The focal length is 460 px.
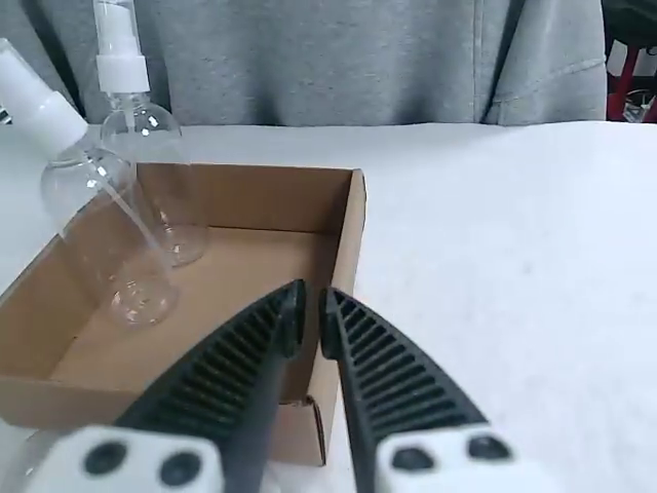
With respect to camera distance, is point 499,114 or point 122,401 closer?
point 122,401

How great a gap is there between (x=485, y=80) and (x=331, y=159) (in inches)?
6.83

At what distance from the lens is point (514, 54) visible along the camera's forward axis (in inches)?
17.40

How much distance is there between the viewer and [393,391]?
0.093 meters

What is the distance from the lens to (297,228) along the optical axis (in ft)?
1.159

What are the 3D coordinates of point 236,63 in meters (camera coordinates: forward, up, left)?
(0.456, 0.180, 0.100)

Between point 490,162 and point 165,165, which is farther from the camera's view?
point 490,162

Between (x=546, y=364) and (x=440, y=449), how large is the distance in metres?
0.212

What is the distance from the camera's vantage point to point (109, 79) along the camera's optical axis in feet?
0.838

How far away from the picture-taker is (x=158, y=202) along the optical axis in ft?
0.970

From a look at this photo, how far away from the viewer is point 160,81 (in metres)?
0.483

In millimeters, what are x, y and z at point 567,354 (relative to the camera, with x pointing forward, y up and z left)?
(264, -62, -130)

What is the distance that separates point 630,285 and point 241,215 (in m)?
0.276

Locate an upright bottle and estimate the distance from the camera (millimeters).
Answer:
(145,135), 273 millimeters

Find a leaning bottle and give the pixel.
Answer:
(104, 220)

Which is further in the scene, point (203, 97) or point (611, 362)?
point (203, 97)

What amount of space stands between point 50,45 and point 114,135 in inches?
13.25

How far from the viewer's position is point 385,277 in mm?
314

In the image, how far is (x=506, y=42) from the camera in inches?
17.35
